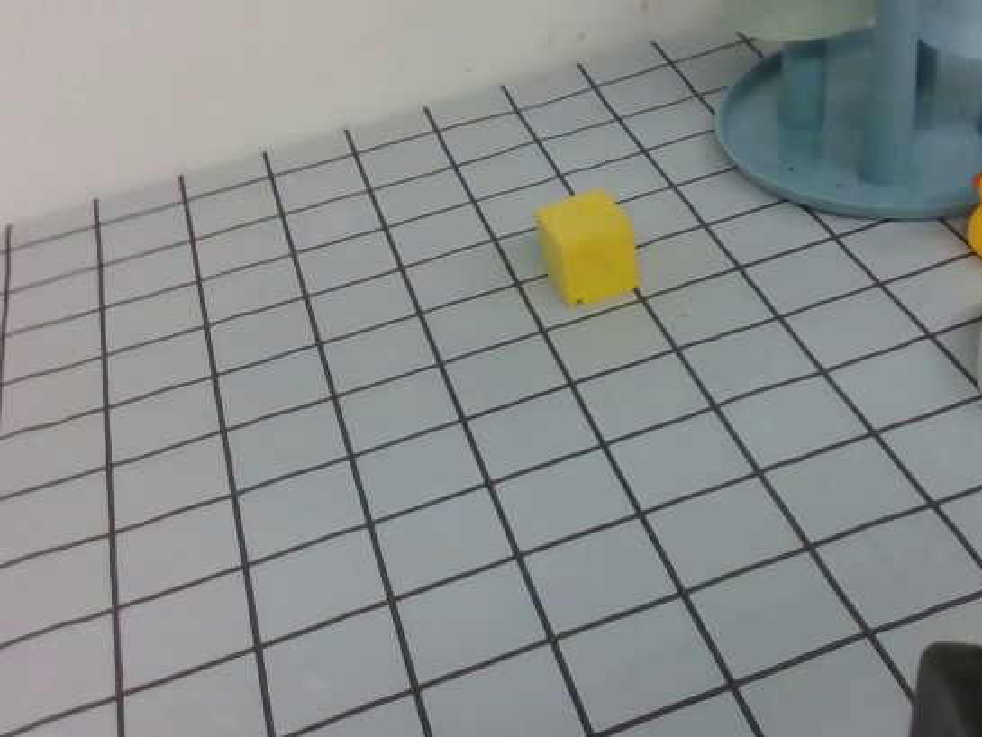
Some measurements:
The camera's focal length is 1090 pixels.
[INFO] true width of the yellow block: 1.7 inches
